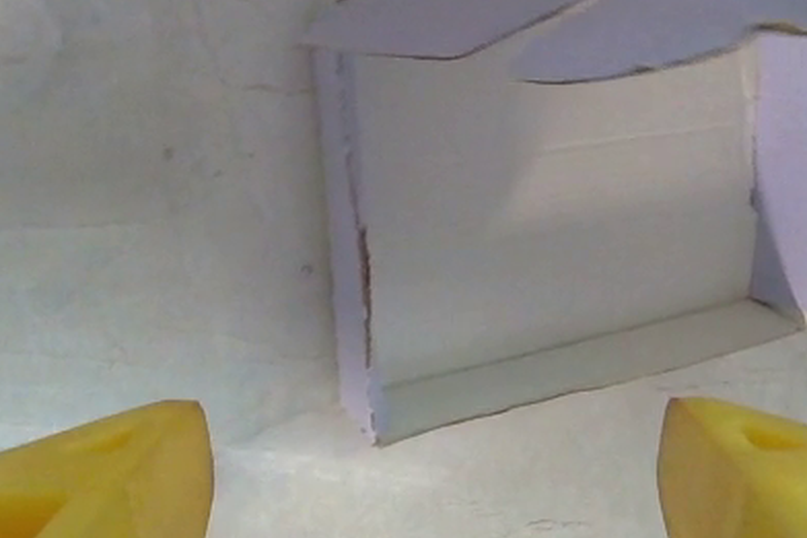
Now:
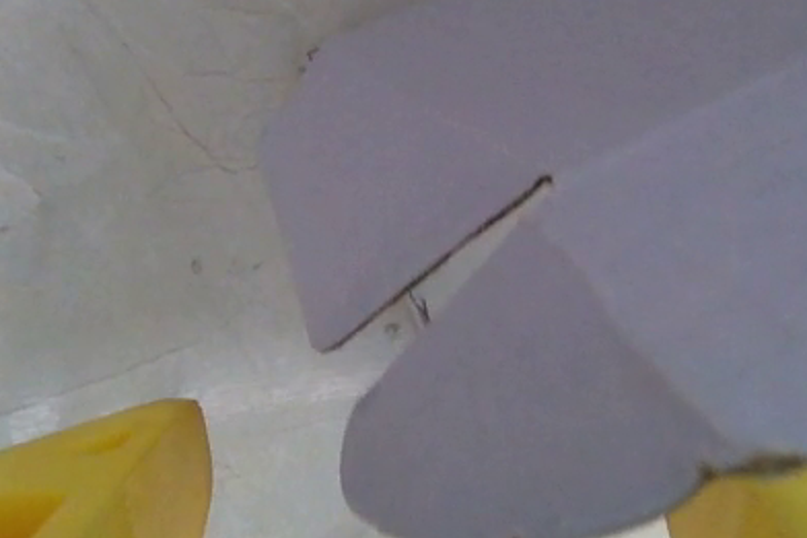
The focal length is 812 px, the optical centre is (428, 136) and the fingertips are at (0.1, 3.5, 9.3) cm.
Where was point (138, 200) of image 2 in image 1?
[143, 79]
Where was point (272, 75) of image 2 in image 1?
[286, 17]
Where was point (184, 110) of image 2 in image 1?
[209, 20]
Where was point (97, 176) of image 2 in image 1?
[118, 46]
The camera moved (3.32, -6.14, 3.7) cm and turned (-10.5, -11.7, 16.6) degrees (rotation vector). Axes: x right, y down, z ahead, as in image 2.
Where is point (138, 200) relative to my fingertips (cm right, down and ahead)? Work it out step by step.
Same point in image 1: (143, 79)
Lens distortion: small
With the camera's turn undone = (143, 79) rotated by (10.5, 11.7, -16.6) degrees = (288, -7)
Shift in y = -7 - 200 = -207 px
Pixels from centre = -7 - 136 = -143 px
Depth = (focal length * move down - pixels from centre * move ahead) / shift = (812 * (-6.14) - (-143) * 3.7) / (-207) = (-4985.68 - (-529.1)) / (-207) = -4456.58 / (-207) = 21.5 cm
Right of the camera = (x - centre x) * depth / focal length = (138 - 428) * 21.5 / 812 = -7.7 cm
Down from the camera = (y - centre y) * depth / focal length = (200 - 136) * 21.5 / 812 = 1.7 cm
Offset = (right, down, depth) - fingertips = (-7.7, 1.7, 21.5) - (0.1, 3.5, 9.3) = (-7.8, -1.8, 12.2) cm
Between the fingers? no
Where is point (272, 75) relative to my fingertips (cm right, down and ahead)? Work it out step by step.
Same point in image 1: (286, 17)
Lens distortion: small
With the camera's turn undone = (286, 17) rotated by (10.5, 11.7, -16.6) degrees = (399, -112)
Shift in y = -112 - 75 = -187 px
Pixels from centre = -112 - 136 = -248 px
Depth = (focal length * move down - pixels from centre * move ahead) / shift = (812 * (-6.14) - (-248) * 3.7) / (-187) = (-4985.68 - (-917.6)) / (-187) = -4068.08 / (-187) = 21.8 cm
Right of the camera = (x - centre x) * depth / focal length = (272 - 428) * 21.8 / 812 = -4.2 cm
Down from the camera = (y - centre y) * depth / focal length = (75 - 136) * 21.8 / 812 = -1.6 cm
Offset = (right, down, depth) - fingertips = (-4.2, -1.6, 21.8) - (0.1, 3.5, 9.3) = (-4.3, -5.1, 12.5) cm
Between the fingers? no
